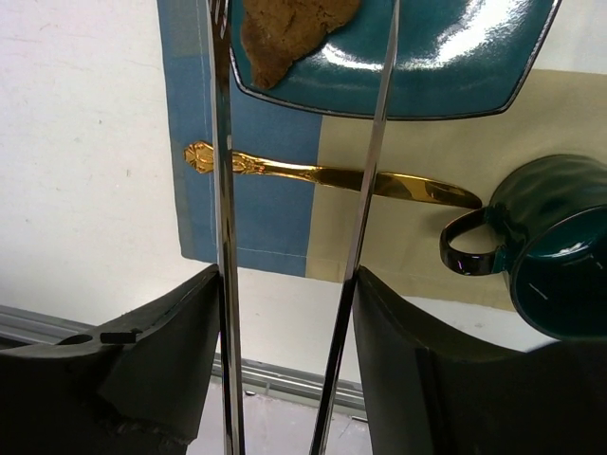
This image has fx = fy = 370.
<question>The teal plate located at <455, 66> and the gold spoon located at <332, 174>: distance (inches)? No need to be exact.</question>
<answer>Estimated: 4 inches.</answer>
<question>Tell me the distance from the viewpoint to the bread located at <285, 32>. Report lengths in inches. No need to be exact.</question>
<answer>Estimated at 8 inches.</answer>
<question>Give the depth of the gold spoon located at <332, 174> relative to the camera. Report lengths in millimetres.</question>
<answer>It's roughly 276 millimetres from the lens.</answer>
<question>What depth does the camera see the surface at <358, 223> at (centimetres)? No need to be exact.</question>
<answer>The surface at <358, 223> sits about 29 centimetres away.</answer>
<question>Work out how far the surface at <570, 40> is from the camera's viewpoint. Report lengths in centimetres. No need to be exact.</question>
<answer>Somewhere near 21 centimetres.</answer>
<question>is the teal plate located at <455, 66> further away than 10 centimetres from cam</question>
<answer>Yes.</answer>
